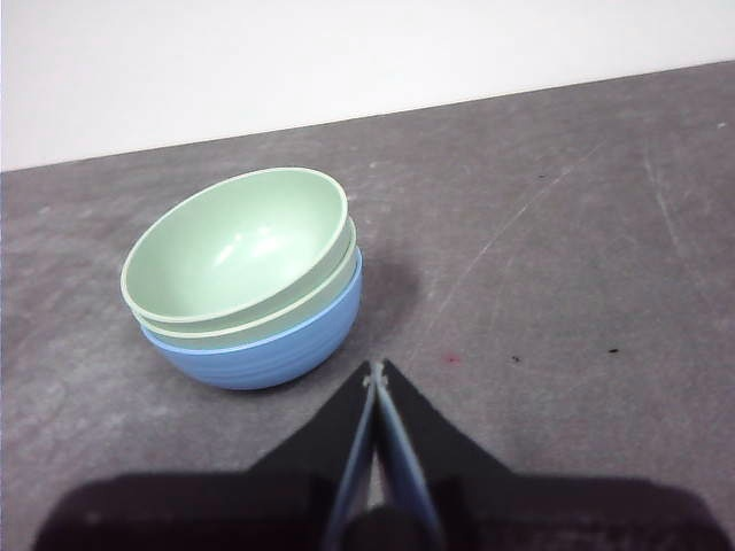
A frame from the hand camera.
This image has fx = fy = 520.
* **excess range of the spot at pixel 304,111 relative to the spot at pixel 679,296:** 44 cm
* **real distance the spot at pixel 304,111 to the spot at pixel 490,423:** 60 cm
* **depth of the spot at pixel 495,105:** 69 cm
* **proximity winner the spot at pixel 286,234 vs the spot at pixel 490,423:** The spot at pixel 490,423
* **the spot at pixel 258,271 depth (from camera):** 38 cm
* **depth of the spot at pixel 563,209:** 43 cm
